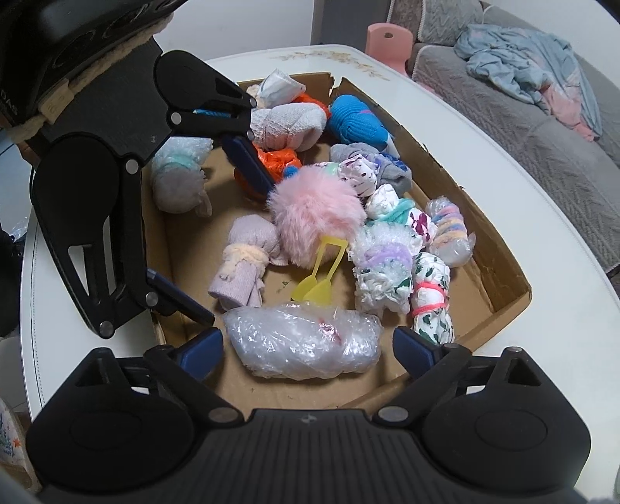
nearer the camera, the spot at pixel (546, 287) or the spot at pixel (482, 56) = spot at pixel (546, 287)
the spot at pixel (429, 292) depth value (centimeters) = 16.4
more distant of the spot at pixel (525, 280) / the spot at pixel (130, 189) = spot at pixel (525, 280)
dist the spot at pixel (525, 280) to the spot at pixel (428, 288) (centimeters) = 7.2
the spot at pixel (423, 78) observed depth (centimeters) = 87.8
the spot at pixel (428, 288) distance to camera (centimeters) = 16.5
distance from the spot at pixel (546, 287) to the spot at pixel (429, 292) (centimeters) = 15.7
